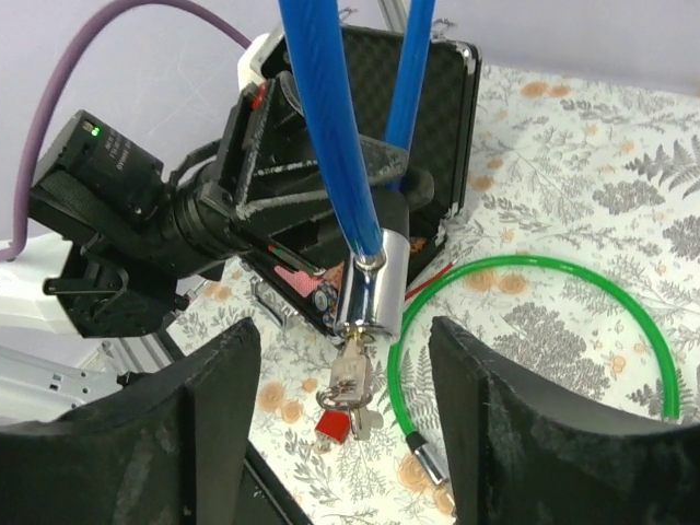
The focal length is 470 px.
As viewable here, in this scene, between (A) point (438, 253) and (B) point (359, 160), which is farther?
(A) point (438, 253)

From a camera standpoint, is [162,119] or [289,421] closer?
[289,421]

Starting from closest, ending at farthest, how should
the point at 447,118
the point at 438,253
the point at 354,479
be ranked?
the point at 354,479 < the point at 447,118 < the point at 438,253

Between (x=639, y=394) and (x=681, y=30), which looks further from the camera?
(x=681, y=30)

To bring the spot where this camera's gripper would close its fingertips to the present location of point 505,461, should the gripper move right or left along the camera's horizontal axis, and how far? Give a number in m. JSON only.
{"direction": "right", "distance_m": 0.028}

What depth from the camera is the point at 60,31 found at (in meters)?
0.60

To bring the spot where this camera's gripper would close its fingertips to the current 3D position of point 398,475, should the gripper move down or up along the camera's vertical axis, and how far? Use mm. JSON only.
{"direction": "down", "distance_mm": 200}

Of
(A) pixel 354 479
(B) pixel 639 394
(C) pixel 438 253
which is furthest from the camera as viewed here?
(C) pixel 438 253

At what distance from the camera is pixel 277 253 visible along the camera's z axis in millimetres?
246

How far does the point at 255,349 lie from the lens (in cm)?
13.7

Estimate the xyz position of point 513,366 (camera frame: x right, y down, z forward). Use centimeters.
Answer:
(3.5, 2.2, 10.1)

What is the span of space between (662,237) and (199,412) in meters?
0.57

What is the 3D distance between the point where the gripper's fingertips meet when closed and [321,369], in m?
0.47

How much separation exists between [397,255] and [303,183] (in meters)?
0.07

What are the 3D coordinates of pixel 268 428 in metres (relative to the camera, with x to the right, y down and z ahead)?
(-0.101, 0.205, 0.580)

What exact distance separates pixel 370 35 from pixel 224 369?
60.4 cm

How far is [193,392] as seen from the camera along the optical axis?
0.09m

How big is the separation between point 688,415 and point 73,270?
1.685 feet

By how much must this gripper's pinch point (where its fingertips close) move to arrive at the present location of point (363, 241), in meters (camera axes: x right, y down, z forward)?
(0.006, -0.027, 0.000)

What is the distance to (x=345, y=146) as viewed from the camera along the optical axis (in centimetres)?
11.5

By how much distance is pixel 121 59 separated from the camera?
657mm

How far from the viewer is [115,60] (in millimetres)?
653

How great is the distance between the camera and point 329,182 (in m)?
0.13

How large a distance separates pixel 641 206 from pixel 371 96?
14.52 inches

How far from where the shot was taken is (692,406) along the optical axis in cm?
41.8

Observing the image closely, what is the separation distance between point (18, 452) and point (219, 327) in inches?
27.50

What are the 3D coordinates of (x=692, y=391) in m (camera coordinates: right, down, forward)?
(0.310, 0.116, 0.424)
